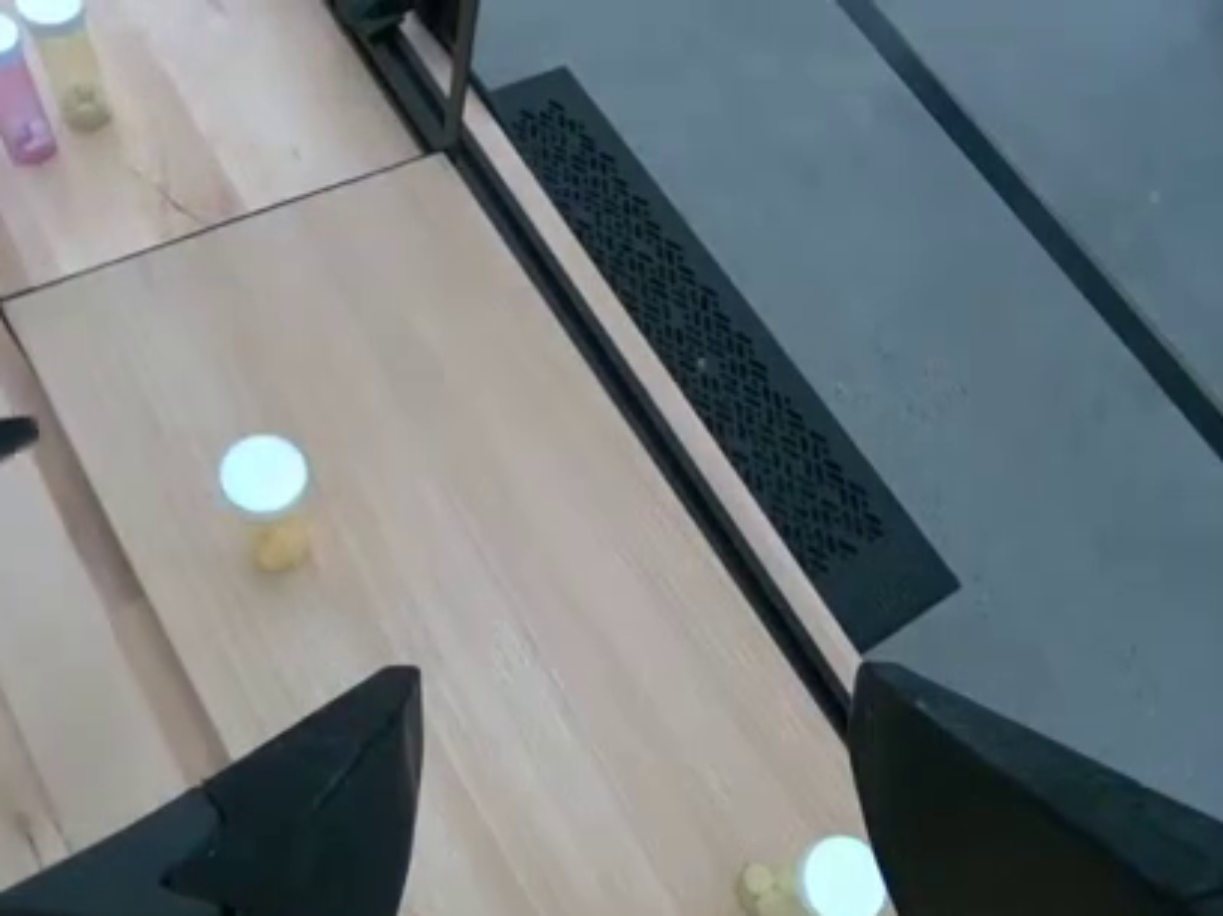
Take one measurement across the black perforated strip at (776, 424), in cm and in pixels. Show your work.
Actual span ≈ 59.8 cm
Edge pixels: (539, 74), (909, 620)
Span in the image = √((909 − 539)² + (620 − 74)²) = 660 px
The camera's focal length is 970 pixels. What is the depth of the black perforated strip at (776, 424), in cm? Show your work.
Distance from the camera = focal length × actual span / span in the image = 970 × 59.8 / 660 = 87.9 cm
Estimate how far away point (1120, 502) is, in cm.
156.8
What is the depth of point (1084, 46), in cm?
200.1
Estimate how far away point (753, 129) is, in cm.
174.3
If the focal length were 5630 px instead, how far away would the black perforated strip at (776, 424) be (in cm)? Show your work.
Distance from the camera = focal length × actual span / span in the image = 5630 × 59.8 / 660 = 510.1 cm
